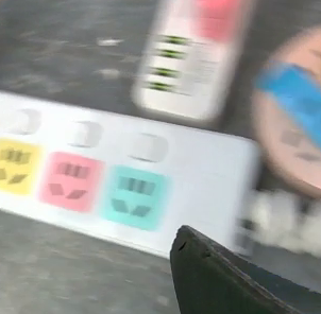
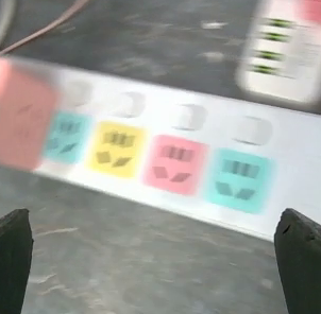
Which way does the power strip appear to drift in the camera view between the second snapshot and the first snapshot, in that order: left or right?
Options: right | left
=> left
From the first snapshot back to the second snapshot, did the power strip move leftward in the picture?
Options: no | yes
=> no
